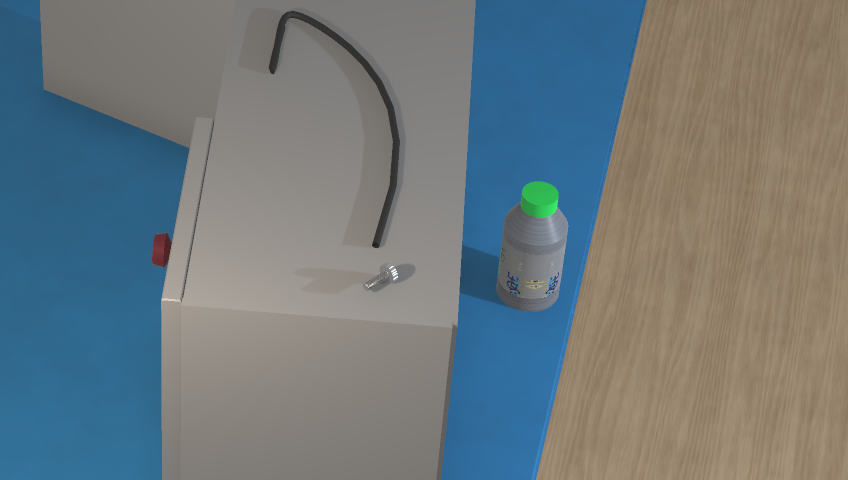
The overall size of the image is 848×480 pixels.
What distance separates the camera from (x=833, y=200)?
348.7 cm

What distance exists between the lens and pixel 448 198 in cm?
181.8

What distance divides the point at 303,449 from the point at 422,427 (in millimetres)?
91

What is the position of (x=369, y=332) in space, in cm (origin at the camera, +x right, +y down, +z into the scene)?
(-3.8, 6.4, 172.3)

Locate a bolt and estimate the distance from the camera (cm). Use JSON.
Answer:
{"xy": [384, 274], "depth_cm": 173.8}

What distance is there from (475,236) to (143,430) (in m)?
0.362

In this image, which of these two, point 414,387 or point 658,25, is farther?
point 658,25

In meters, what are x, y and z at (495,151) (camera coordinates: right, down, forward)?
(0.064, -0.079, 2.215)

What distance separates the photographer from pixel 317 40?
1948 millimetres

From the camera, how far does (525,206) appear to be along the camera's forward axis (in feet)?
6.587

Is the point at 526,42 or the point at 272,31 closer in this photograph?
the point at 272,31

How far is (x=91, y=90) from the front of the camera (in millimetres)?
2202

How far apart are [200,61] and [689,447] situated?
1.200 m

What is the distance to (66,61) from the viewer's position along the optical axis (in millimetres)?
2195

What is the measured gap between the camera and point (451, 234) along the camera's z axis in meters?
1.788

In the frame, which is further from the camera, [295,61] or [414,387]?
[295,61]

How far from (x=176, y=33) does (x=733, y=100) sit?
1.671m

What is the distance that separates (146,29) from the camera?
2.123 m
